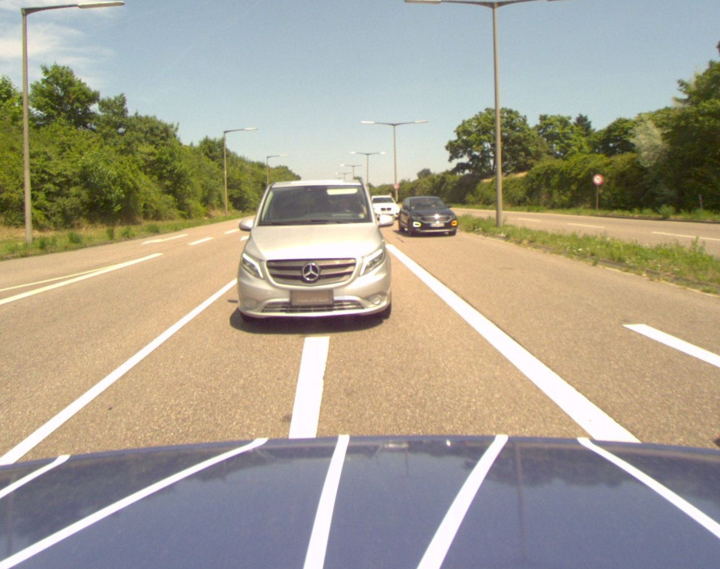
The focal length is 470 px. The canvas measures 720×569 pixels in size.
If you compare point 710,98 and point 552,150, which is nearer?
point 710,98

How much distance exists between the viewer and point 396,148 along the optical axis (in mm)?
45108

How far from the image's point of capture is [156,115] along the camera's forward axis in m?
39.4

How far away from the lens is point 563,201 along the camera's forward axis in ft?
128

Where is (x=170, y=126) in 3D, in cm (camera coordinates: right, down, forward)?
(-1663, -1369, 3832)

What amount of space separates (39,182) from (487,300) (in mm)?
23128

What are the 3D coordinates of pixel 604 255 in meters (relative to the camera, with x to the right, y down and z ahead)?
(5.46, -0.71, 10.71)

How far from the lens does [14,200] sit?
20.5 meters

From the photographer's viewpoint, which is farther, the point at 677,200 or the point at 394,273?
the point at 677,200

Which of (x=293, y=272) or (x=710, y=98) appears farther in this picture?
(x=710, y=98)

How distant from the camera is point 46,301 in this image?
27.7 feet

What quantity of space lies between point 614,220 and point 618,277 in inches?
688

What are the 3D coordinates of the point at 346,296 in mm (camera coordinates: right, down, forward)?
(-162, 104, 5277)

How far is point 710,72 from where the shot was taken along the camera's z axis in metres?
22.5

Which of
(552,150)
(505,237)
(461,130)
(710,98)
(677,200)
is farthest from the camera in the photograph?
(552,150)

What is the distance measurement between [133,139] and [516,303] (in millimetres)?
29249

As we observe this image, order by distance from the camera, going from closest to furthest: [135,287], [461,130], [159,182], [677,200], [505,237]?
[135,287] → [505,237] → [677,200] → [159,182] → [461,130]

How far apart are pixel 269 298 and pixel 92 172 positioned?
23.8 metres

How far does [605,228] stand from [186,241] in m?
18.0

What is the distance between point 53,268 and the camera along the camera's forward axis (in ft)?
42.3

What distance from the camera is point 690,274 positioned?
8241 mm

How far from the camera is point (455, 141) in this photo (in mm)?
61478

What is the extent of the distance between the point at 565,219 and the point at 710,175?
760 centimetres
